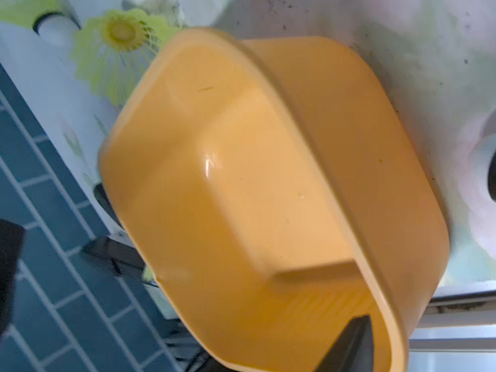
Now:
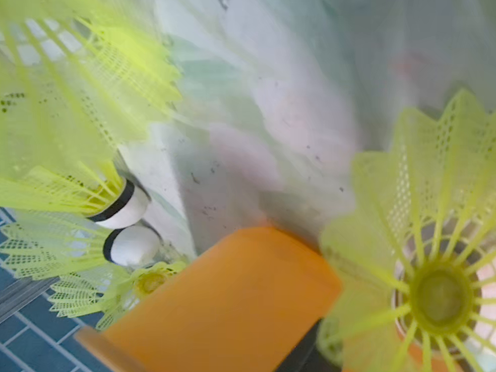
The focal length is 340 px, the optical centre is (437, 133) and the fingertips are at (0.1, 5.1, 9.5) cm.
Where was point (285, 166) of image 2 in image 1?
[425, 15]
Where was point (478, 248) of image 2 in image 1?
out of view
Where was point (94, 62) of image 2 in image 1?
out of view
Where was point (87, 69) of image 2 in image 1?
out of view
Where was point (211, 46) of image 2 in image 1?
out of view
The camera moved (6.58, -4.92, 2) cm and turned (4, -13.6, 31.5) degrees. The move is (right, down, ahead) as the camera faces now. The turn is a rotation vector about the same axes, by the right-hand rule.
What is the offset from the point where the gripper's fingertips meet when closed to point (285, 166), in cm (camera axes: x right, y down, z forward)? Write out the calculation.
Same point in image 1: (425, 15)
Lens distortion: small
With the camera's turn undone = (425, 15) rotated by (-4, 13.6, -31.5) degrees = (449, 42)
Parallax in x = 449 - 285 = 164 px
Pixels from centre = 449 - 437 = 12 px
Depth = (focal length * move right - pixels from centre * move ahead) / parallax = (340 * 6.58 - 12 * 2) / 164 = (2237.2 - 24) / 164 = 2213.2 / 164 = 13.5 cm
Right of the camera = (x - centre x) * depth / focal length = (285 - 437) * 13.5 / 340 = -6.0 cm
Down from the camera = (y - centre y) * depth / focal length = (166 - 133) * 13.5 / 340 = 1.3 cm
Offset = (right, down, depth) - fingertips = (-6.0, 1.3, 13.5) - (0.1, 5.1, 9.5) = (-6.1, -3.8, 4.0) cm
Between the fingers? no
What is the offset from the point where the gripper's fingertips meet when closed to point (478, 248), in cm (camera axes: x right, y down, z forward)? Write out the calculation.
Same point in image 1: out of view, so can't triangulate
Depth by eye ~ 9.4 cm
Right of the camera ~ 1.1 cm
Down from the camera ~ 3.0 cm
Offset = (right, down, depth) - fingertips = (1.1, 3.0, 9.4) - (0.1, 5.1, 9.5) = (1.0, -2.1, -0.1) cm
Between the fingers? no
